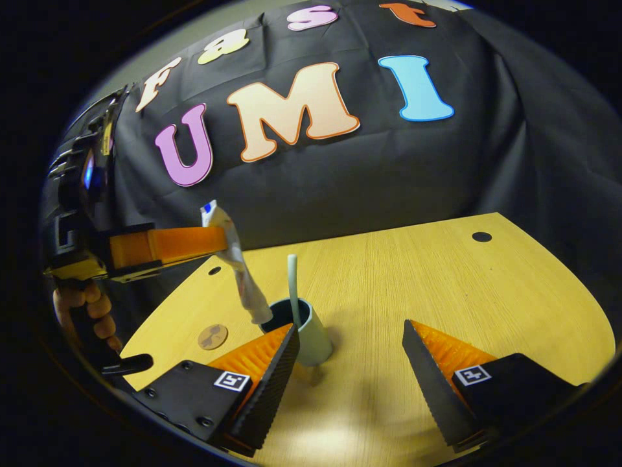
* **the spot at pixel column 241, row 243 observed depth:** 30.0 in
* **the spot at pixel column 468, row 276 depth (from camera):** 12.0 in
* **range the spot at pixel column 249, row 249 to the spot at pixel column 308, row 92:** 25.3 in
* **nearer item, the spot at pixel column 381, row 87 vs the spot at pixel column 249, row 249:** The spot at pixel column 381, row 87
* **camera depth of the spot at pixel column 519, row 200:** 16.8 in
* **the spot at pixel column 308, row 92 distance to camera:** 19.1 in
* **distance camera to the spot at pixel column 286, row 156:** 23.2 in
